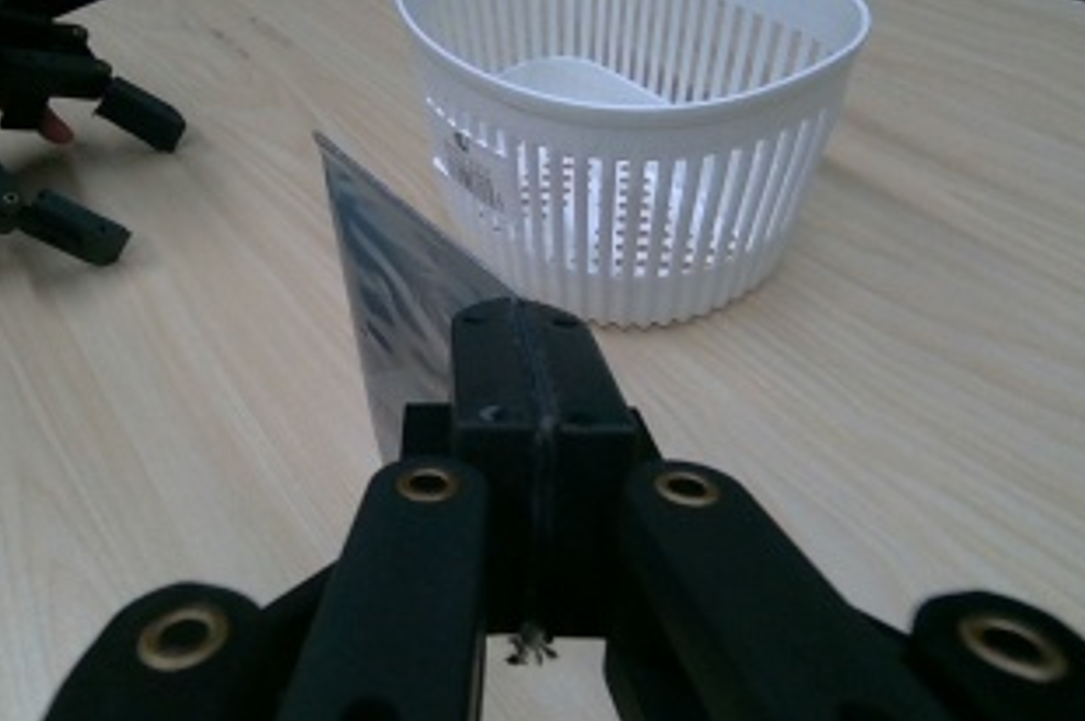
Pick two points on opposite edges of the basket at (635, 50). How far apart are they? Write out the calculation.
Real span ≈ 13.1 cm
Opposite edges: (436, 146), (856, 51)
Span in the image = √((856 - 436)² + (146 - 51)²) = 431 px
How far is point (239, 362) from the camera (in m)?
0.296
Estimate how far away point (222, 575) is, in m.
0.239
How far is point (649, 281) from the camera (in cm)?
25.7
